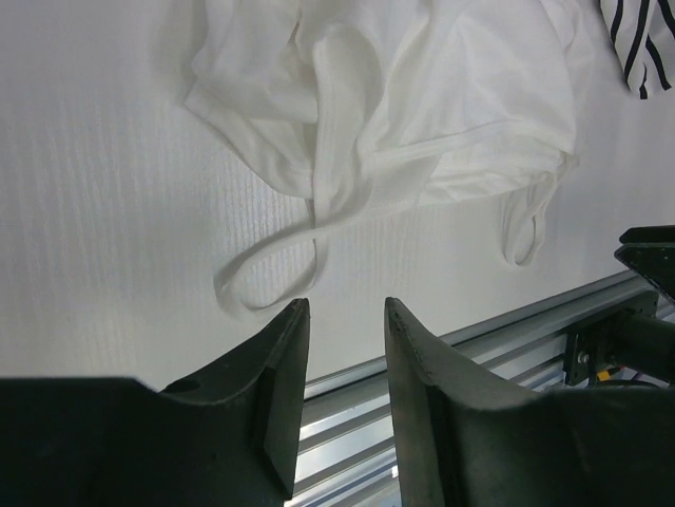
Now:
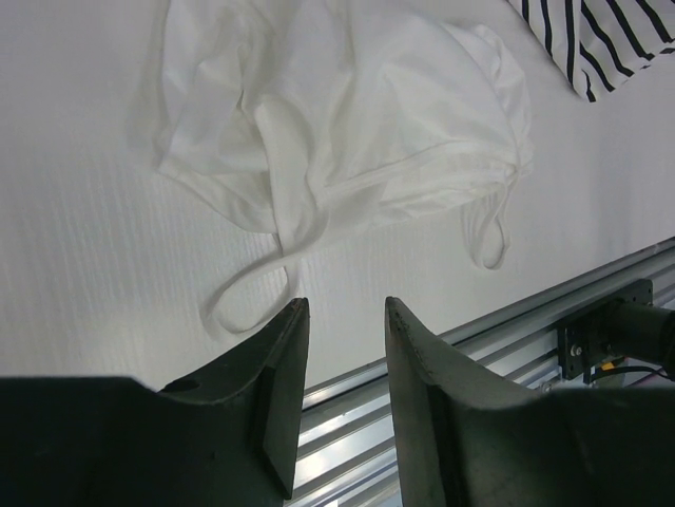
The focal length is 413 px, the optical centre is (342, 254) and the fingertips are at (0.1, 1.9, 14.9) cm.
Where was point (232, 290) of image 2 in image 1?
[253, 260]
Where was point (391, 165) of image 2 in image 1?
[448, 137]
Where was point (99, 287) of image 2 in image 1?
[100, 241]
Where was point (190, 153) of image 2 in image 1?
[233, 85]
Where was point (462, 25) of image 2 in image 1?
out of view
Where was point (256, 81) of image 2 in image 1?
[318, 10]
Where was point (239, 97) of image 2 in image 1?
[295, 27]
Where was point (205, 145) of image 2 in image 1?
[252, 78]
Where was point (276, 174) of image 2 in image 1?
[325, 129]
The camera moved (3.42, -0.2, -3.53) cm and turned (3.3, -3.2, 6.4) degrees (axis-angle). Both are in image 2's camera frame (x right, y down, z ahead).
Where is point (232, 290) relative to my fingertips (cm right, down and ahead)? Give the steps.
Same point in image 1: (253, 260)
Lens distortion: small
With the camera's turn undone = (253, 260) rotated by (-3.3, 3.2, -6.4) degrees = (279, 292)
Disparity in x = 279 - 232 = 47 px
Pixels from centre = 279 - 342 = -63 px
Depth = (focal length × move right - pixels from centre × move ahead) / disparity = (413 × 3.42 - (-63) × (-3.53)) / 47 = (1412.46 - 222.39) / 47 = 1190.07 / 47 = 25.3 cm
Right of the camera = (x - centre x) × depth / focal length = (232 - 342) × 25.3 / 413 = -6.7 cm
Down from the camera = (y - centre y) × depth / focal length = (290 - 254) × 25.3 / 413 = 2.2 cm
Offset = (right, down, depth) - fingertips = (-6.7, 2.2, 25.3) - (0.1, 1.9, 14.9) = (-6.8, 0.3, 10.4) cm
Would the fingertips close on that exact spot? no
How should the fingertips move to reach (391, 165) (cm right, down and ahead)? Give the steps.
Same point in image 1: (448, 137)
Lens distortion: small
With the camera's turn undone = (448, 137) rotated by (-3.3, 3.2, -6.4) degrees = (459, 148)
Disparity in x = 459 - 391 = 68 px
Pixels from centre = 459 - 342 = 117 px
Depth = (focal length × move right - pixels from centre × move ahead) / disparity = (413 × 3.42 - 117 × (-3.53)) / 68 = (1412.46 - (-413.01)) / 68 = 1825.47 / 68 = 26.8 cm
Right of the camera = (x - centre x) × depth / focal length = (391 - 342) × 26.8 / 413 = 3.2 cm
Down from the camera = (y - centre y) × depth / focal length = (165 - 254) × 26.8 / 413 = -5.8 cm
Offset = (right, down, depth) - fingertips = (3.2, -5.8, 26.8) - (0.1, 1.9, 14.9) = (3.1, -7.7, 11.9) cm
Would the fingertips close on that exact spot? no
